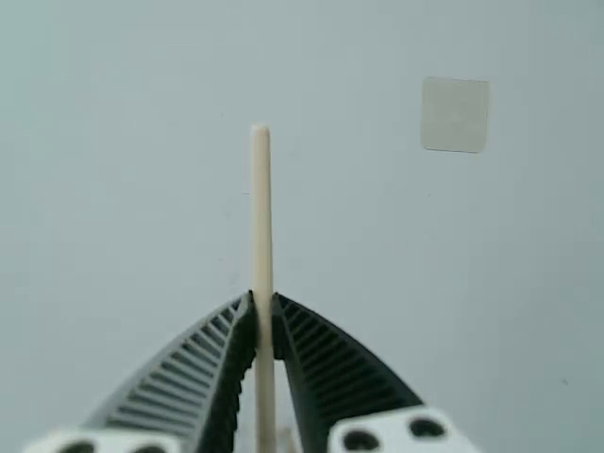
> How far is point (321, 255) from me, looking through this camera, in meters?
I'd estimate 0.325 m.
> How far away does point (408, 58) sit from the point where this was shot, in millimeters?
It's roughly 328 mm from the lens.
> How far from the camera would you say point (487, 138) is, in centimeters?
About 34.1 cm.
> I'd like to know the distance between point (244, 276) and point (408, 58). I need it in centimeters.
That's roughly 20.7 cm.
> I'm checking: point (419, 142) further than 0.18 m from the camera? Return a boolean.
true
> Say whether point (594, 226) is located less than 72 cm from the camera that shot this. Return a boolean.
true
